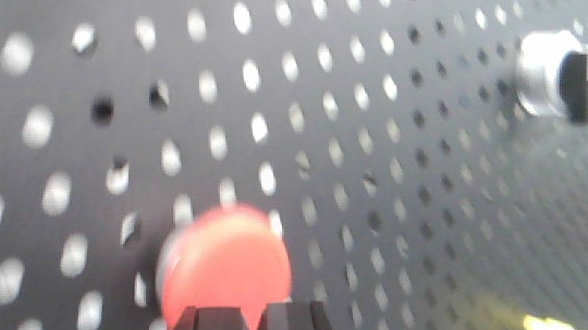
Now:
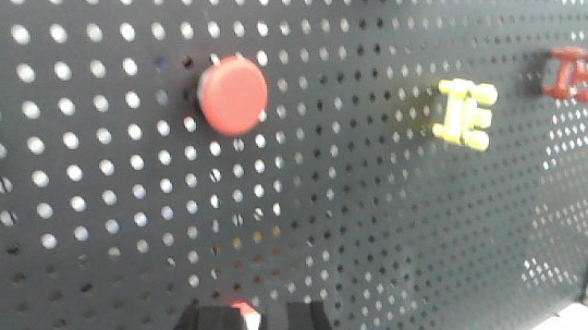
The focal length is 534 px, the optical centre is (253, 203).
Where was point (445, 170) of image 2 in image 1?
out of view
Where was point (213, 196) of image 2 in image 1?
out of view
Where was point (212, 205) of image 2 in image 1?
out of view
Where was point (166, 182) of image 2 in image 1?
out of view
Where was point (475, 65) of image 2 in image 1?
[553, 286]
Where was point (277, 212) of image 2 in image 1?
out of view
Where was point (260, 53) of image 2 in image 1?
out of view
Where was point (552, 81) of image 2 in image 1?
out of view
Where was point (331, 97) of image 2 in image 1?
out of view
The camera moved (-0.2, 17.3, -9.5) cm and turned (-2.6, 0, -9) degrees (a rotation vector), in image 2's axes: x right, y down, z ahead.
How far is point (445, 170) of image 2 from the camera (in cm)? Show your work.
Match in image 1: out of view, so can't triangulate
Depth by eye ≈ 44.5 cm
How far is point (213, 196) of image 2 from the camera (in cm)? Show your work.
Match in image 1: out of view, so can't triangulate
Depth by eye ≈ 31.8 cm
